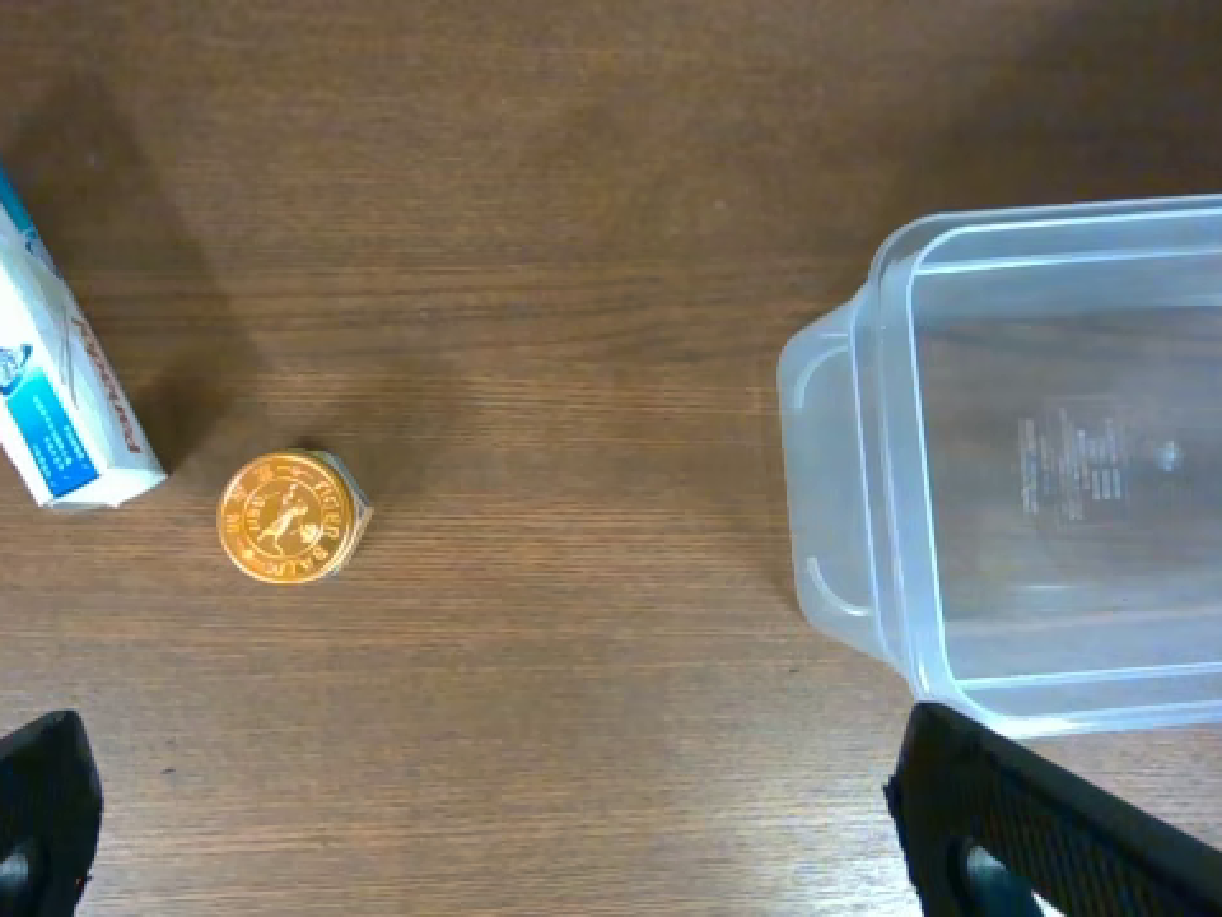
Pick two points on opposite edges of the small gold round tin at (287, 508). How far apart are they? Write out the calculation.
Physical size ≈ 3.9 cm
Edge pixels: (261, 456), (322, 577)
Size in pixels = √((322 − 261)² + (577 − 456)²) = 136 px
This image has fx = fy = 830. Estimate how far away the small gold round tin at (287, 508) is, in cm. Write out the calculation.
Distance from the camera = focal length × physical size ÷ size in pixels = 830 × 3.9 ÷ 136 = 23.8 cm
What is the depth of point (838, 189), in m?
0.311
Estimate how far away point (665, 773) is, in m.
0.294
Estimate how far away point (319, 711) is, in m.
0.288
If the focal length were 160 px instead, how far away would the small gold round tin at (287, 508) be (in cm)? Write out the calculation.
Distance from the camera = focal length × physical size ÷ size in pixels = 160 × 3.9 ÷ 136 = 4.6 cm
